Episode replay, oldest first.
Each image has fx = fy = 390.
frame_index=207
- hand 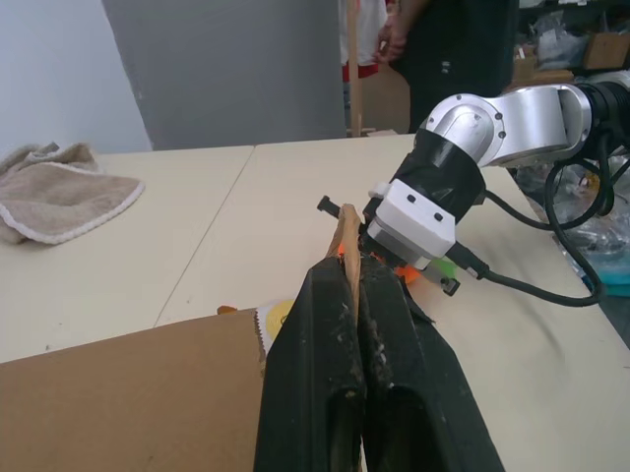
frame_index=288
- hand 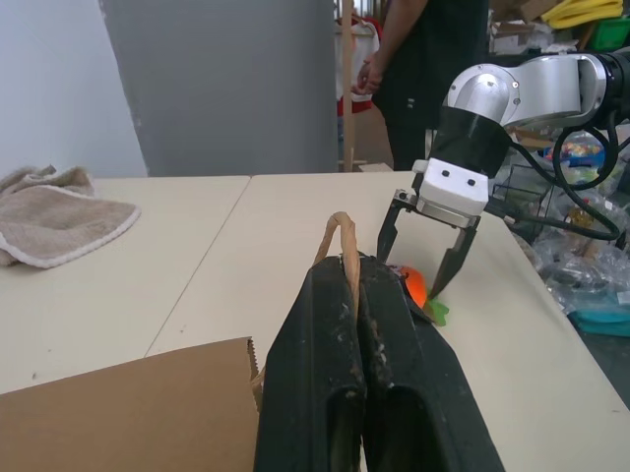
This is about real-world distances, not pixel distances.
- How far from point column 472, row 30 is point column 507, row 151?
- Around 75.1 cm.
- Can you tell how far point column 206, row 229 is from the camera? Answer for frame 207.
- Around 46.8 cm.
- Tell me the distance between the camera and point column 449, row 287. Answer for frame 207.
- Around 31.8 cm.
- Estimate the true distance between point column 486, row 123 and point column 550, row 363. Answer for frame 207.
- Around 17.5 cm.
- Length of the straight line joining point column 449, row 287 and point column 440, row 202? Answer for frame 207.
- Around 10.0 cm.
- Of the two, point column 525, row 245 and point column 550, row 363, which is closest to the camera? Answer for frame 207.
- Point column 550, row 363.
